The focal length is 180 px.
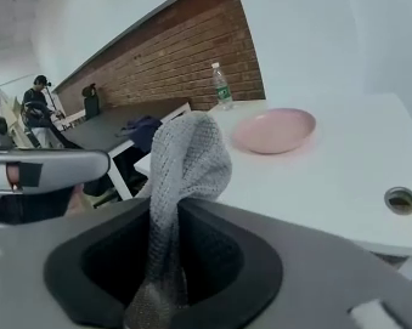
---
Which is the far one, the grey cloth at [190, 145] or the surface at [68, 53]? surface at [68, 53]
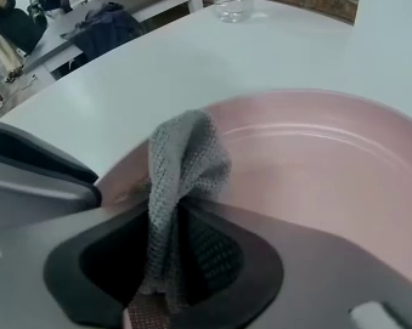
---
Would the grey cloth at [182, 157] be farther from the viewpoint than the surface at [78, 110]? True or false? False
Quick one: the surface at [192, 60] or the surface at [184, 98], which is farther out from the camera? surface at [192, 60]
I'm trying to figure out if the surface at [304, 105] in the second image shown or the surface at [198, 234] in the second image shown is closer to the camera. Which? surface at [198, 234] in the second image shown
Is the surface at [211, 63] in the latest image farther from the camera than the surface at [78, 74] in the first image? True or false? False
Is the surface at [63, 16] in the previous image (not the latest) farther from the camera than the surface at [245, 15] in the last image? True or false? True
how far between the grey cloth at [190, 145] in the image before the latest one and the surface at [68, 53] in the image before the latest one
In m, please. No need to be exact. 2.8
